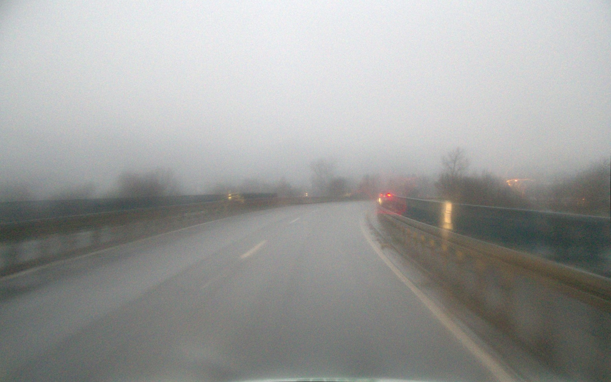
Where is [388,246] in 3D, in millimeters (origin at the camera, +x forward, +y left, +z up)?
(14552, -2209, -1593)

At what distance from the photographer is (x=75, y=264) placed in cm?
1037

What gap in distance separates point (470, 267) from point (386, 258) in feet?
7.86

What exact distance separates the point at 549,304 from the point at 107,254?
9489 millimetres

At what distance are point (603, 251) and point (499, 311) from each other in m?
1.94

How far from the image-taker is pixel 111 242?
13.3 meters

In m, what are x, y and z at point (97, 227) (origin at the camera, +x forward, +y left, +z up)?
(14.60, 6.06, -1.07)

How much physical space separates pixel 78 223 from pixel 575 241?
11.1 metres

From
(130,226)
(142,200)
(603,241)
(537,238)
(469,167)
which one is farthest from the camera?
(142,200)

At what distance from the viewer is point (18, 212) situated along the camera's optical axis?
12.4 metres

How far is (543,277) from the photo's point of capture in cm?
598

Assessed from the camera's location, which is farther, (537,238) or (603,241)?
(537,238)

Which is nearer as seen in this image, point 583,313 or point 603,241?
point 583,313

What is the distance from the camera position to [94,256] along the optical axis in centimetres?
1117

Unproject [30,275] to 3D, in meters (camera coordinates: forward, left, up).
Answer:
(8.88, 4.84, -1.44)

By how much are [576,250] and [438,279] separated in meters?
2.22

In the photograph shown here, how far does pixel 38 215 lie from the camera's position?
43.6ft

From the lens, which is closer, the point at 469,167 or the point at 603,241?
the point at 603,241

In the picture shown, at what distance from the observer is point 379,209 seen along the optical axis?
28975mm

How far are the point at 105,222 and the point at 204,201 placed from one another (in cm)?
1500

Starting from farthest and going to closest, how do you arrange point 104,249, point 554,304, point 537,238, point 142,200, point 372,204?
point 372,204
point 142,200
point 104,249
point 537,238
point 554,304

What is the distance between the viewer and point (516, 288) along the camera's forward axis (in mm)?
7721

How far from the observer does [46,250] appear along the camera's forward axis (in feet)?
39.1
